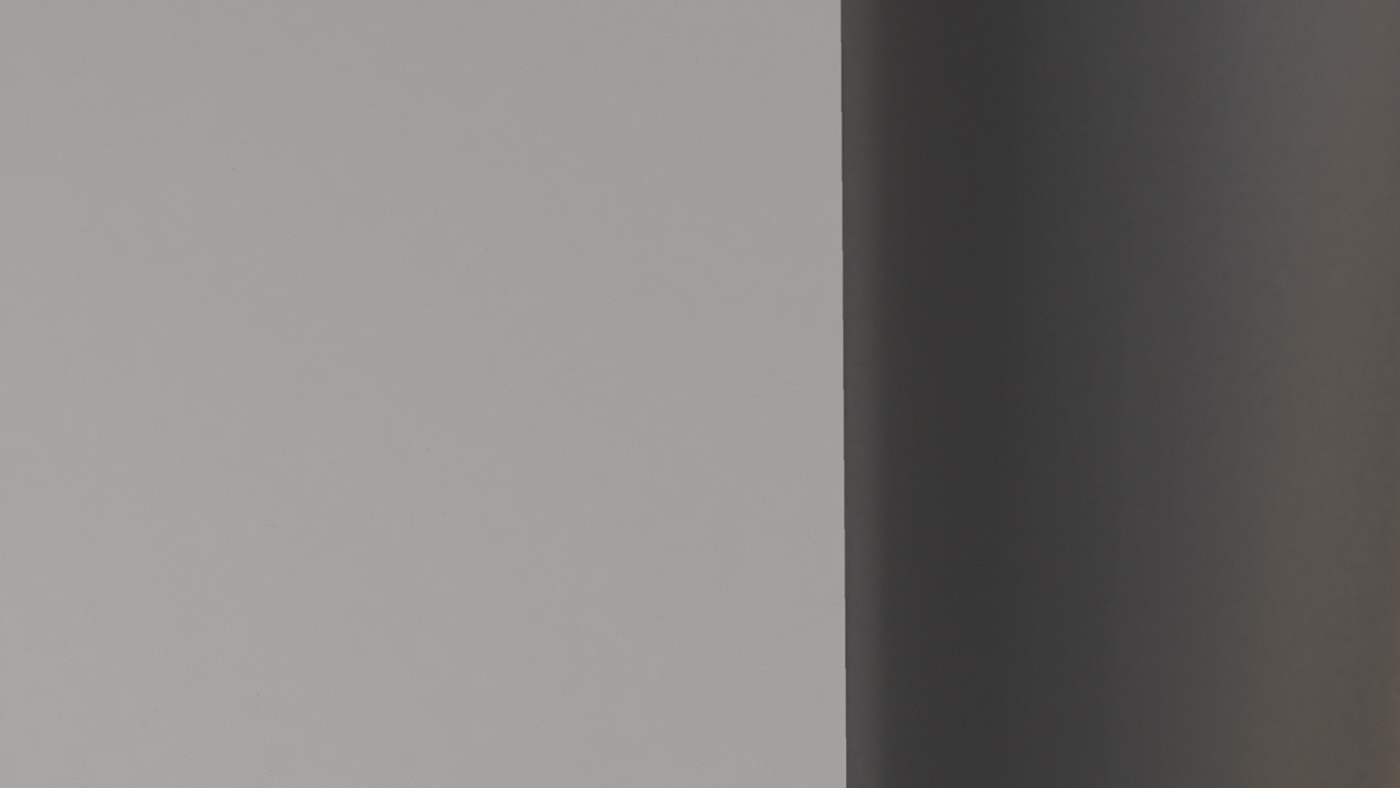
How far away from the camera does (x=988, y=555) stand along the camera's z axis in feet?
1.33

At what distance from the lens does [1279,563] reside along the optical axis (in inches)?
15.90

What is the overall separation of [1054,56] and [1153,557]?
5.9 centimetres

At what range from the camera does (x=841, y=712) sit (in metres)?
2.28

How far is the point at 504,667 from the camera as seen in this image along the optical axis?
230.8 cm

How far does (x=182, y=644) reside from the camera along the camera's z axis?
2.32 metres

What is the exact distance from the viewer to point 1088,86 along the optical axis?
371 mm

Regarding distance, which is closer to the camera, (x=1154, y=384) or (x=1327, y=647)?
(x=1154, y=384)

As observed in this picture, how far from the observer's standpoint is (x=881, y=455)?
1.362 feet

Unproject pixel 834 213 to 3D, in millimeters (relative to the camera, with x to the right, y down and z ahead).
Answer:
(94, -126, 2708)

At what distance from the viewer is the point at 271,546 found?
2399 mm

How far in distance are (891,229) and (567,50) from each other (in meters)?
2.50

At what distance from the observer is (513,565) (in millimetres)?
2387

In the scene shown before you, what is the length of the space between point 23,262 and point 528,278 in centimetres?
34.5

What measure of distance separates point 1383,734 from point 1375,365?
55 millimetres

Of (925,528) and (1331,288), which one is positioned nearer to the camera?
(1331,288)

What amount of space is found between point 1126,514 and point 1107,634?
0.02 meters

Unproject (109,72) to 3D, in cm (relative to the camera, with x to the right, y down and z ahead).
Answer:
(-43.3, -23.6, 284.9)

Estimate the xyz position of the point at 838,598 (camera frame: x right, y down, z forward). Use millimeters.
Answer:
(84, 124, 2364)

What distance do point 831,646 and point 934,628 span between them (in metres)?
1.91

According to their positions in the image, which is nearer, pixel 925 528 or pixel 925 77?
pixel 925 77
